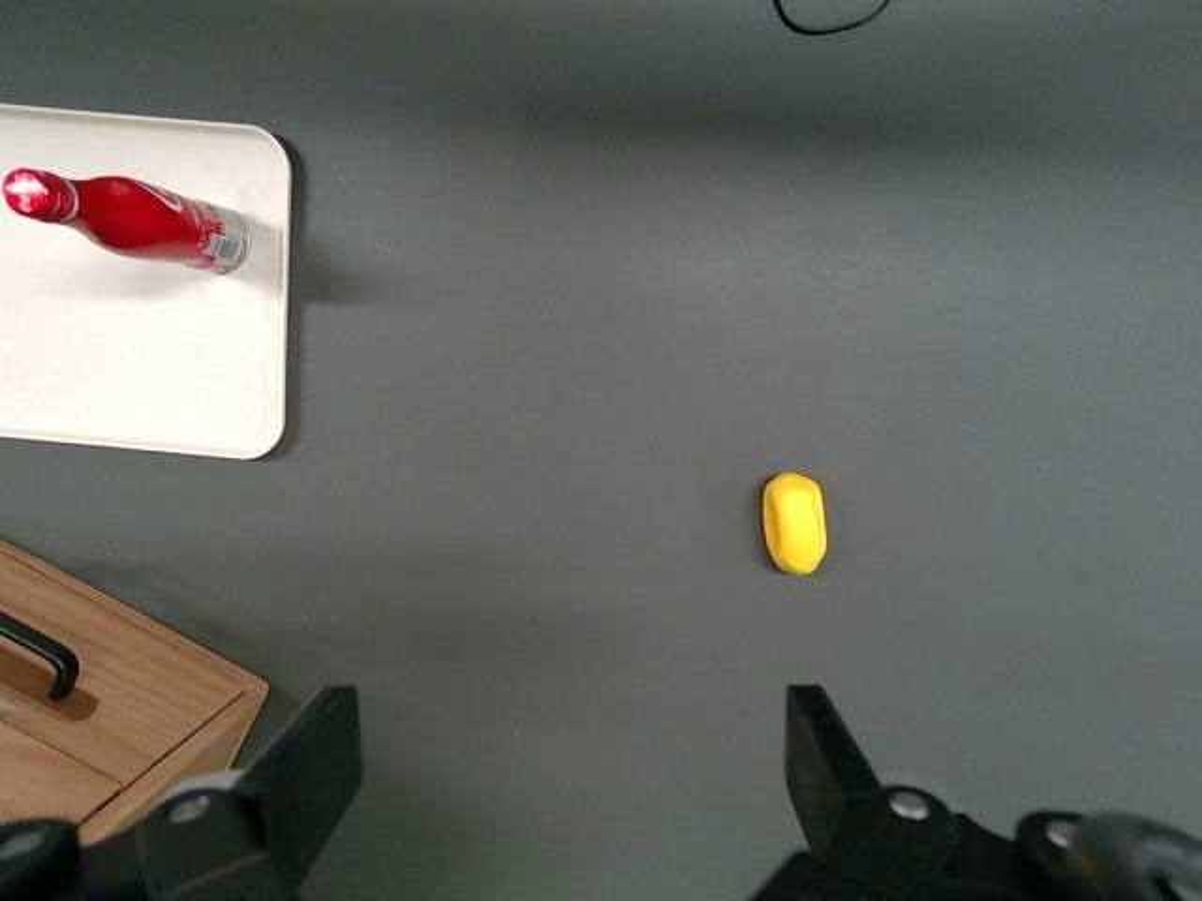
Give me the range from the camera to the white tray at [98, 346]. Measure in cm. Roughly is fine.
60
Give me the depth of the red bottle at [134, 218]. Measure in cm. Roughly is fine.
46
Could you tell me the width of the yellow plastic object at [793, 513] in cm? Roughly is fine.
4
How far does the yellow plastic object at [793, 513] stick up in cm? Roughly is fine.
5
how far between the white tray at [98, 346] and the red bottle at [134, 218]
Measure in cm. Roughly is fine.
19
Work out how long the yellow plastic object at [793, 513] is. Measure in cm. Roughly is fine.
8
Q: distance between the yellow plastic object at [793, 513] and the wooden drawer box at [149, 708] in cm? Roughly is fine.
51
